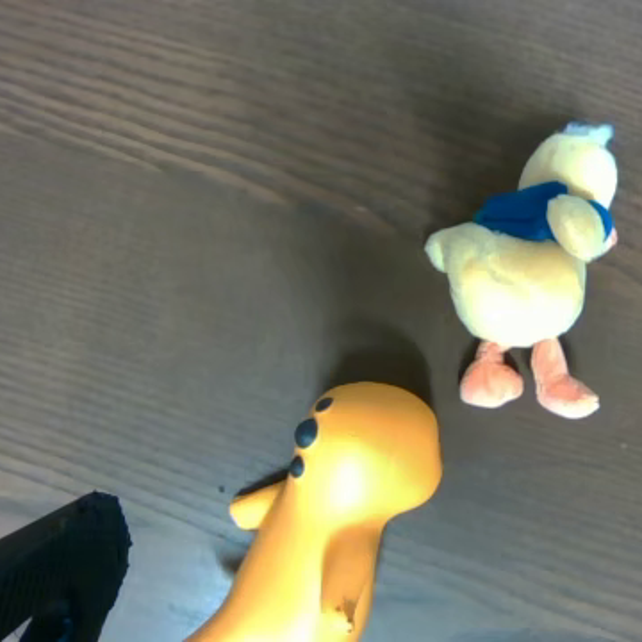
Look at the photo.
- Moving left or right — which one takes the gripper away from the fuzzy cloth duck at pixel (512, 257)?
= left
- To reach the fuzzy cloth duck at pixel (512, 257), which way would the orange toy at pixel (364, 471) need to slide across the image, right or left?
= right
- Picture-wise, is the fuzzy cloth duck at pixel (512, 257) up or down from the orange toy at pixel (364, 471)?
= up
